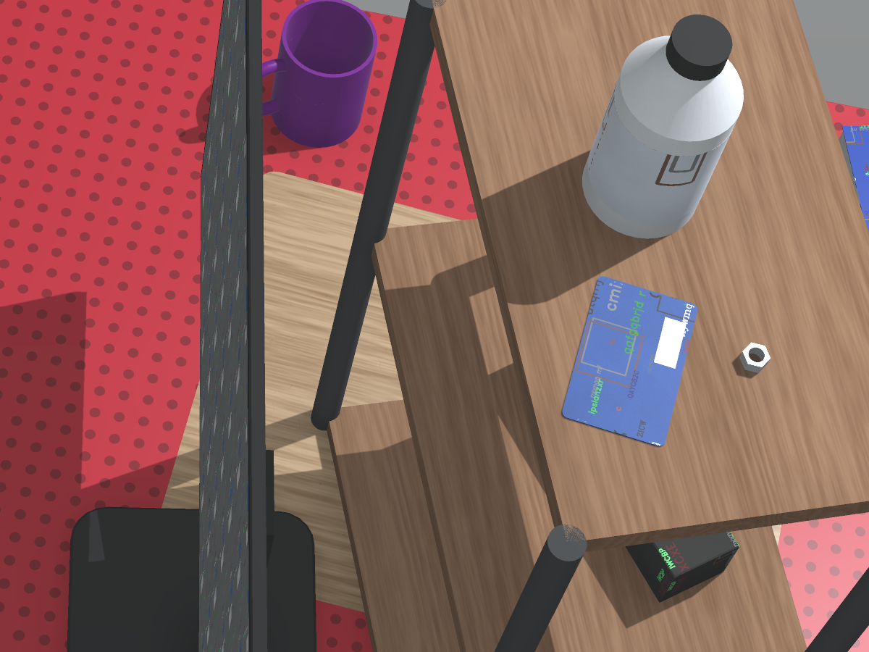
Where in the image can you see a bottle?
(664, 130)

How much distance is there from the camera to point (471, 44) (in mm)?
1370

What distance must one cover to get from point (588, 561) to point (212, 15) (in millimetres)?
667

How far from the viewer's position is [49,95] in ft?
6.350

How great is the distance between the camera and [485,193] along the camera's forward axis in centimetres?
132.6

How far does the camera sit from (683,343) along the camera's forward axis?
130.0cm

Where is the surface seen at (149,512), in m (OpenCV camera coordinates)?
(-0.199, 0.130, 1.774)

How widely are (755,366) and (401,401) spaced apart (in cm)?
57.7

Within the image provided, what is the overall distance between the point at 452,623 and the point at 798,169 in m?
0.526

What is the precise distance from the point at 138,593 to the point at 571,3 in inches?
22.64

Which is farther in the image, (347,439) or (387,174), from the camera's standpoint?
(347,439)

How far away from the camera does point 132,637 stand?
1728 mm

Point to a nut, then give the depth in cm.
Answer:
[757,351], 130.2 cm

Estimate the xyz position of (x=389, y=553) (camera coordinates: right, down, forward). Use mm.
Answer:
(-32, 160, 1780)

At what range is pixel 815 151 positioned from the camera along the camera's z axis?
1371 mm

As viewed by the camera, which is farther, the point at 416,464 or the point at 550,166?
the point at 416,464

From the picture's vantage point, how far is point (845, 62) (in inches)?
92.44

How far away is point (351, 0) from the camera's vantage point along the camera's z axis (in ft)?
7.755
